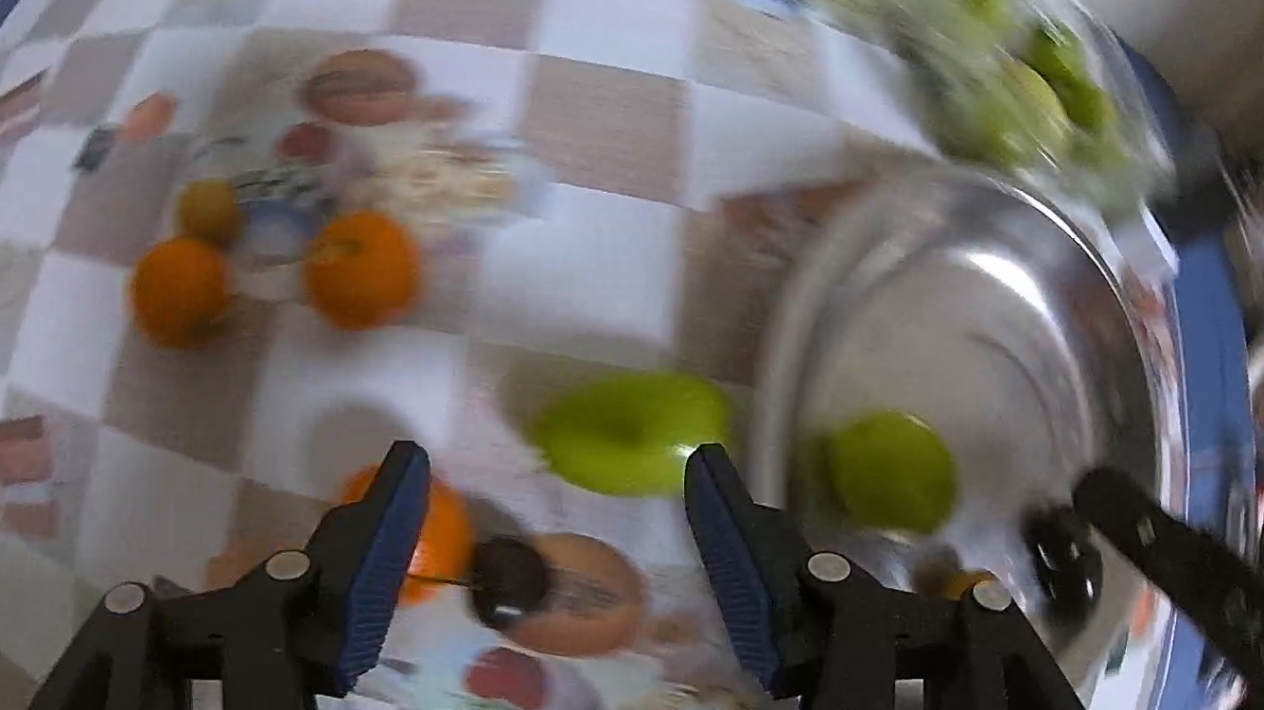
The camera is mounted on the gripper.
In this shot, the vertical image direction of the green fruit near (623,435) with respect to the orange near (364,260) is down.
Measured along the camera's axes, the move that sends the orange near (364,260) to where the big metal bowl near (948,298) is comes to 22.0 cm right, 1.1 cm down and 3.6 cm forward.
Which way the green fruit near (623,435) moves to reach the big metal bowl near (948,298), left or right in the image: right.
